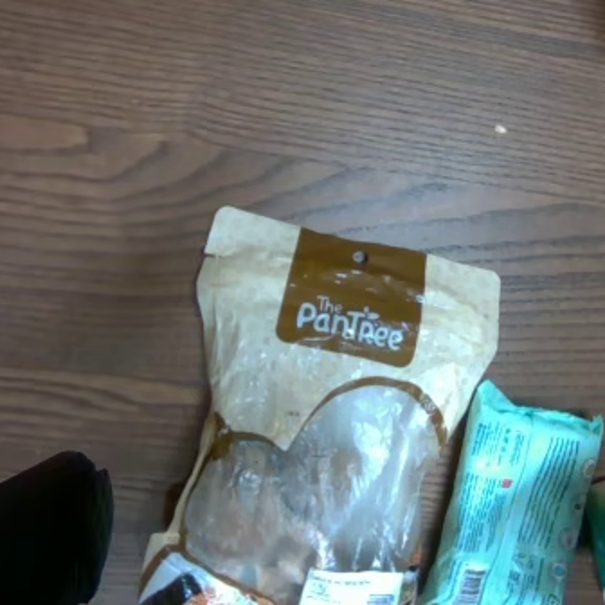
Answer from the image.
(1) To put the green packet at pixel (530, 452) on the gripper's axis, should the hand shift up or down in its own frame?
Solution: Down
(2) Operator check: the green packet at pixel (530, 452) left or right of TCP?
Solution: Right
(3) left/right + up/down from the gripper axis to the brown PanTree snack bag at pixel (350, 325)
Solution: 1.5 cm left, then 7.3 cm down
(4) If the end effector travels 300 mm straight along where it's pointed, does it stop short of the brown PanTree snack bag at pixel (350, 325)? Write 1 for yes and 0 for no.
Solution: 0
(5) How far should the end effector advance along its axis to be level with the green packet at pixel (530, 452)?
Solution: About 16.4 cm
